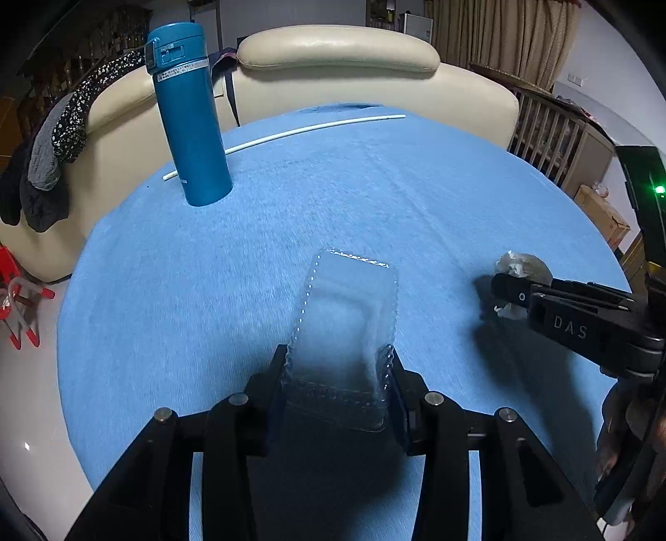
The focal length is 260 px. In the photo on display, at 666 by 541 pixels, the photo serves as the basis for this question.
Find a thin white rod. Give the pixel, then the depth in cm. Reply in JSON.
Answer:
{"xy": [291, 132], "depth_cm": 41.0}

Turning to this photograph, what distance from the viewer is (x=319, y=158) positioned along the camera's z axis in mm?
339

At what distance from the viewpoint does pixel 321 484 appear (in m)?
0.111

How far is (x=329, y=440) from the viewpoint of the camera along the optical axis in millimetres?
128

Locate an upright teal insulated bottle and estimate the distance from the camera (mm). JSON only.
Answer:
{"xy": [187, 117], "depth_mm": 185}

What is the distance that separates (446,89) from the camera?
1.646 ft

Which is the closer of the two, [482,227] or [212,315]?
[212,315]

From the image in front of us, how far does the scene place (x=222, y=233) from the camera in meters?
0.237

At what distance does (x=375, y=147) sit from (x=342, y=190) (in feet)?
0.519

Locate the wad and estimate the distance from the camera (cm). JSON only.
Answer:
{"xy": [523, 266], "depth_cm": 14.0}

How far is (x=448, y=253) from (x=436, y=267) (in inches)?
1.01

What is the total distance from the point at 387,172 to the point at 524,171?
1.142 ft

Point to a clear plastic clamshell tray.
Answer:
[348, 316]

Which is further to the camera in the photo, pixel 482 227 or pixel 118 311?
pixel 482 227

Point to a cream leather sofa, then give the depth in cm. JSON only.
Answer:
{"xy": [337, 79], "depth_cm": 48.4}

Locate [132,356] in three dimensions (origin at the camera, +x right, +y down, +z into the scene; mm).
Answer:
(-157, 56, 151)

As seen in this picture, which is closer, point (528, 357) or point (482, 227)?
point (528, 357)

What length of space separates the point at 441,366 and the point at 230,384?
5.44 inches

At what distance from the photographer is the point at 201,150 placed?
0.223 meters

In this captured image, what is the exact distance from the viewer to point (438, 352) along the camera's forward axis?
0.528ft

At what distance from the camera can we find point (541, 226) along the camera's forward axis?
26.1 centimetres

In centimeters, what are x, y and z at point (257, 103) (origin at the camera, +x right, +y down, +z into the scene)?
(-18.7, -45.7, 50.5)
